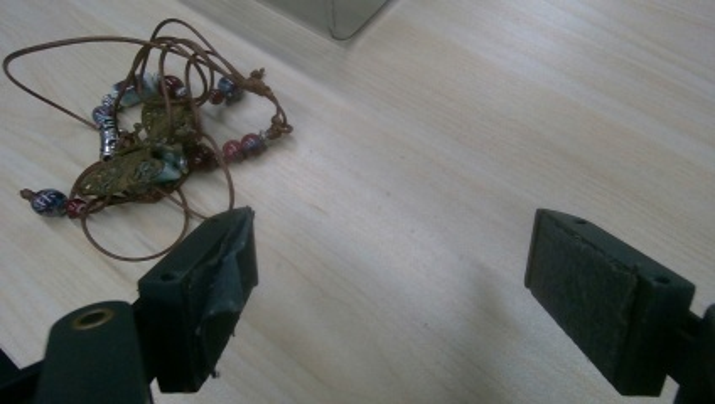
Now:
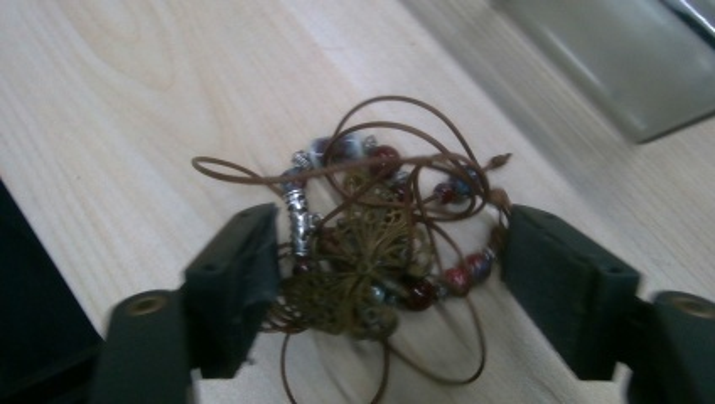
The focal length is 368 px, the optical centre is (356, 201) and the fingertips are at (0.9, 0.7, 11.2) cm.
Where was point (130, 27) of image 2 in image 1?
out of view
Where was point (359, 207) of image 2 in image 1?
[148, 109]
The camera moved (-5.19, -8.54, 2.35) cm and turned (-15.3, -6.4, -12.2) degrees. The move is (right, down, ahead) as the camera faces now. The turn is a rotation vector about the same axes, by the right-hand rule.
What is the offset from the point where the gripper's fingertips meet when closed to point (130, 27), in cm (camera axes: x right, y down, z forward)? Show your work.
Match in image 1: out of view, so can't triangulate
Depth by eye ≈ 12.7 cm
Right of the camera = (x - centre x) · depth / focal length = (130 - 356) · 12.7 / 368 = -7.8 cm
Down from the camera = (y - centre y) · depth / focal length = (27 - 201) · 12.7 / 368 = -6.0 cm
Offset = (right, down, depth) - fingertips = (-7.8, -6.0, 12.7) - (0.9, 0.7, 11.2) = (-8.7, -6.7, 1.5) cm
Between the fingers? no
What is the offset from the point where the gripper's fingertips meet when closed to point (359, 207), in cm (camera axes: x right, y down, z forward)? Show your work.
Match in image 1: (148, 109)
Lens distortion: small
Corrected for the turn = (148, 109) rotated by (15.3, 6.4, 12.2) degrees = (213, -39)
Parallax in y = -39 - 207 = -246 px
Pixels from centre = -39 - 201 = -240 px
Depth = (focal length · move down - pixels from centre · move ahead) / parallax = (368 · (-8.54) - (-240) · 2.35) / (-246) = (-3142.72 - (-564)) / (-246) = -2578.72 / (-246) = 10.5 cm
Right of the camera = (x - centre x) · depth / focal length = (359 - 356) · 10.5 / 368 = 0.1 cm
Down from the camera = (y - centre y) · depth / focal length = (207 - 201) · 10.5 / 368 = 0.2 cm
Offset = (right, down, depth) - fingertips = (0.1, 0.2, 10.5) - (0.9, 0.7, 11.2) = (-0.8, -0.5, -0.7) cm
Between the fingers? yes
